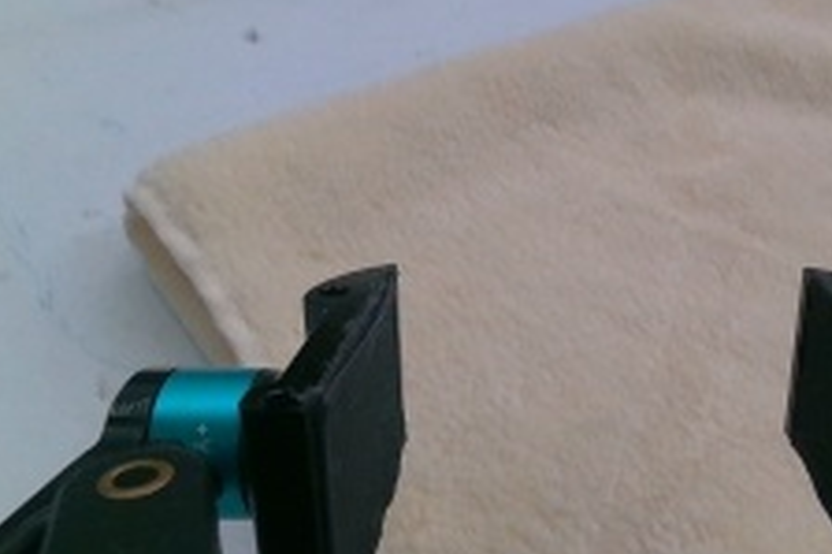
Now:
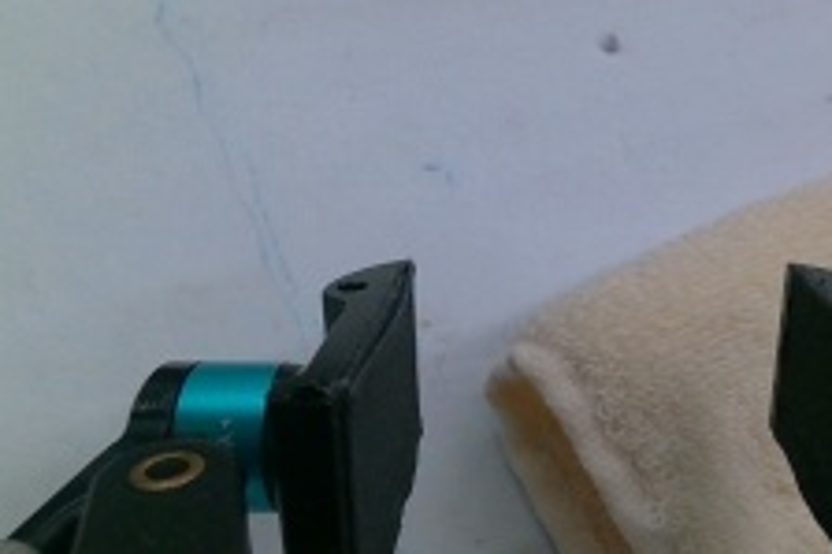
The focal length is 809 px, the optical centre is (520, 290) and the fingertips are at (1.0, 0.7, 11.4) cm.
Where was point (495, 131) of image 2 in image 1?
[158, 97]
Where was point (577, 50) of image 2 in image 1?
[226, 42]
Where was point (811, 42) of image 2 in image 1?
[409, 20]
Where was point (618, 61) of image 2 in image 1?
[258, 46]
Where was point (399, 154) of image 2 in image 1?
[82, 117]
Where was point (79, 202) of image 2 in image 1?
out of view
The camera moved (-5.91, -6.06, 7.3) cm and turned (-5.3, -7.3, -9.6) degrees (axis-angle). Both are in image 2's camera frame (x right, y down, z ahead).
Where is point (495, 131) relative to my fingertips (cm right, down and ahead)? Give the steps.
Same point in image 1: (158, 97)
Lens distortion: small
Corrected for the turn = (158, 97) rotated by (5.3, 7.3, 9.6) degrees = (309, -22)
Disparity in x = 309 - 495 = -186 px
Pixels from centre = 309 - 520 = -211 px
Depth = (focal length * move right - pixels from centre * move ahead) / disparity = (809 * (-5.91) - (-211) * 7.3) / (-186) = (-4781.19 - (-1540.3)) / (-186) = -3240.89 / (-186) = 17.4 cm
Right of the camera = (x - centre x) * depth / focal length = (495 - 520) * 17.4 / 809 = -0.5 cm
Down from the camera = (y - centre y) * depth / focal length = (131 - 290) * 17.4 / 809 = -3.4 cm
From the fingertips = (right, down, depth) - fingertips = (-0.5, -3.4, 17.4) - (1.0, 0.7, 11.4) = (-1.5, -4.1, 6.0) cm
Between the fingers? no
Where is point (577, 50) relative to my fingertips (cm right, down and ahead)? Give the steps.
Same point in image 1: (226, 42)
Lens distortion: small
Corrected for the turn = (226, 42) rotated by (5.3, 7.3, 9.6) degrees = (381, -70)
Disparity in x = 381 - 577 = -196 px
Pixels from centre = 381 - 520 = -139 px
Depth = (focal length * move right - pixels from centre * move ahead) / disparity = (809 * (-5.91) - (-139) * 7.3) / (-196) = (-4781.19 - (-1014.7)) / (-196) = -3766.49 / (-196) = 19.2 cm
Right of the camera = (x - centre x) * depth / focal length = (577 - 520) * 19.2 / 809 = 1.4 cm
Down from the camera = (y - centre y) * depth / focal length = (50 - 290) * 19.2 / 809 = -5.7 cm
From the fingertips = (right, down, depth) - fingertips = (1.4, -5.7, 19.2) - (1.0, 0.7, 11.4) = (0.4, -6.4, 7.8) cm
Between the fingers? no
